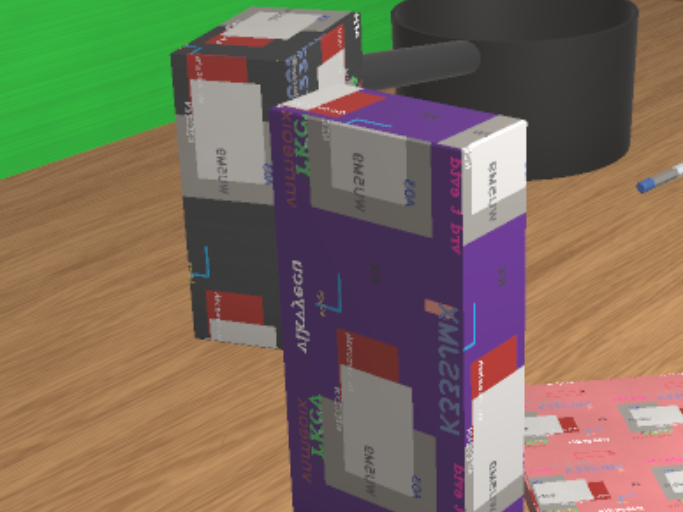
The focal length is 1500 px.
Seen from the camera, the pot at (521,76) lies further off than the point at (328,493) by about 37.2cm.
Seen from the camera, the point at (402,67) lies further off than the box at (403,333) by about 32.6cm.
Seen from the camera, the point at (599,95) lies further off than the point at (249,173) by about 24.5cm.
Seen from the camera, the point at (268,324) lies further off than the point at (402,252) by about 24.6cm.
Straight-line distance, the pot at (521,76) to the box at (403,333): 46.0cm.
The z-distance from the camera to the point at (154,162) is 105.5cm.
